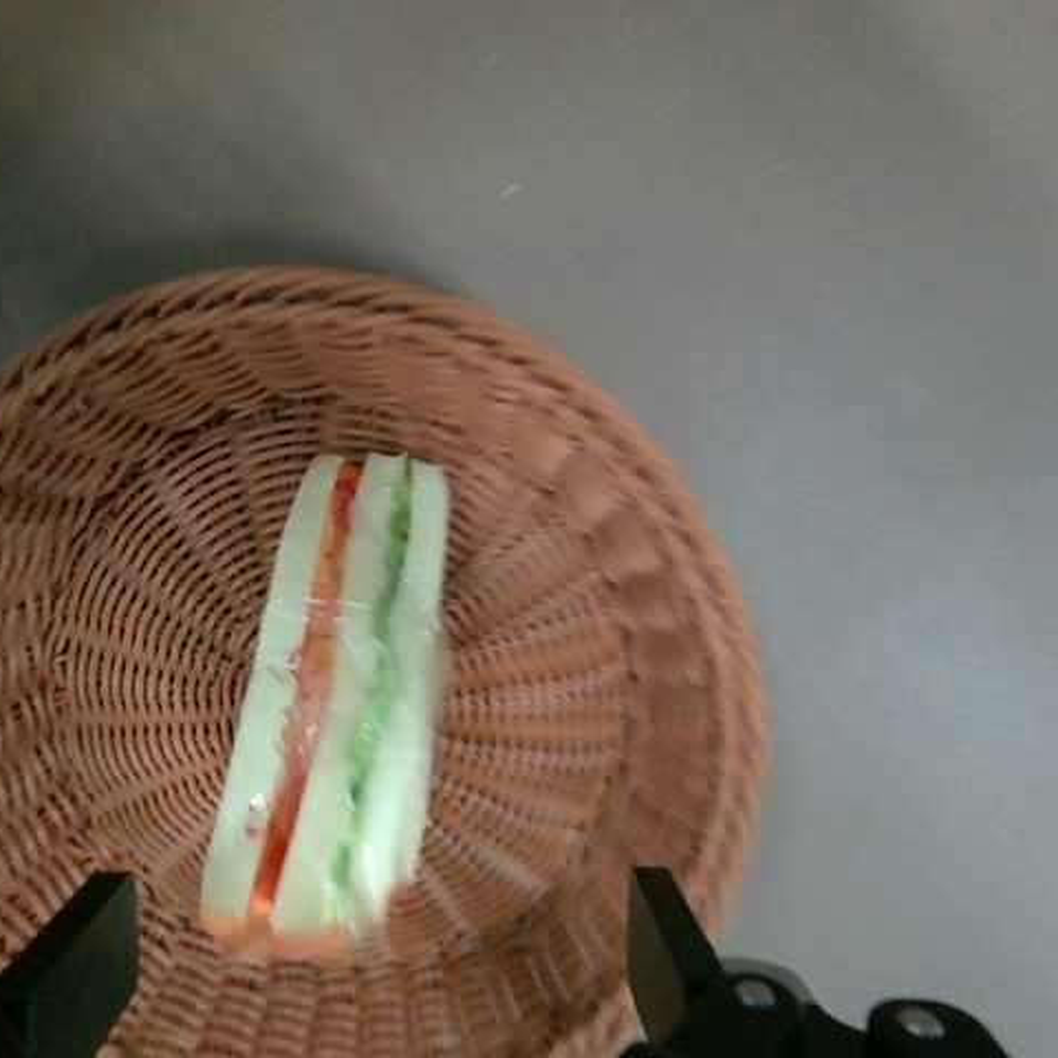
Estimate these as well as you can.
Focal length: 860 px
What's the sandwich's width in meters?
=> 0.052 meters
Say how far the sandwich seen at [333, 706] is from the basket seen at [673, 574]. Answer in meters.
=> 0.107 meters
